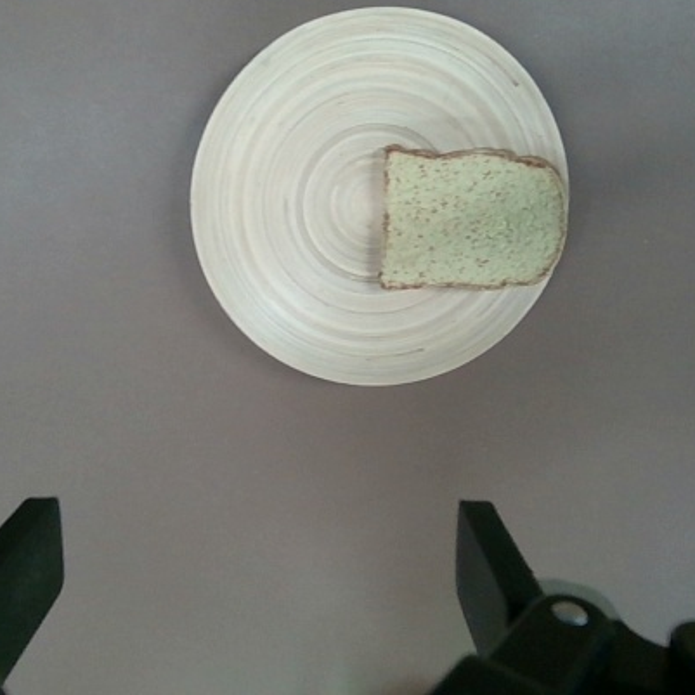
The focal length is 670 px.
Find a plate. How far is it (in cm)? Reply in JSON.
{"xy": [363, 80], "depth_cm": 52.5}
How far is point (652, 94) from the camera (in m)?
0.556
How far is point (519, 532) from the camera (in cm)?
64.9
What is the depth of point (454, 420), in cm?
62.2
